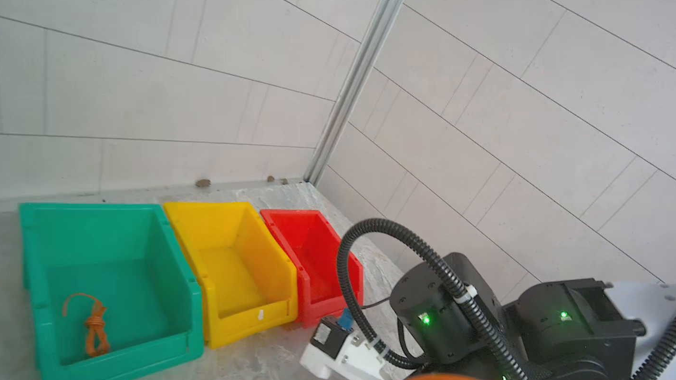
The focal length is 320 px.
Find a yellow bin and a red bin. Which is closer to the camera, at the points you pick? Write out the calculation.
Yellow bin: pixel (244, 269), depth ≈ 48.5 cm
Red bin: pixel (304, 233), depth ≈ 56.2 cm
Depths: 48.5 < 56.2
Closer to the camera: yellow bin
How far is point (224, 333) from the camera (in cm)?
35.9
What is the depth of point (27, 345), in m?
0.289
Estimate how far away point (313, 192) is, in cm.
77.3
